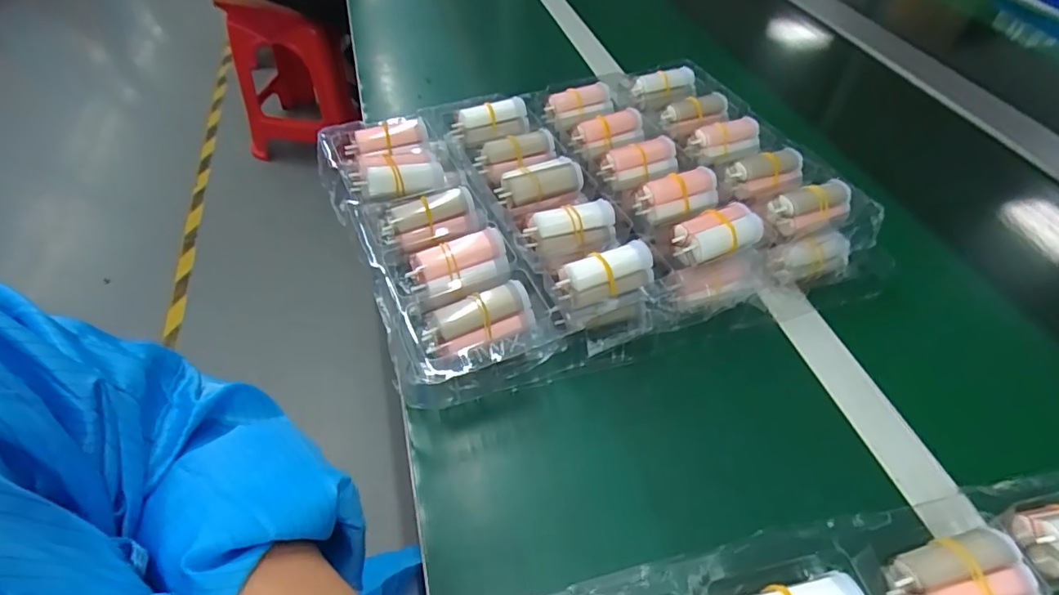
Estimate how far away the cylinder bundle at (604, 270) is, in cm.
36.4
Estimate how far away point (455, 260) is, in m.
0.350
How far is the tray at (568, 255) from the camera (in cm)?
44.6
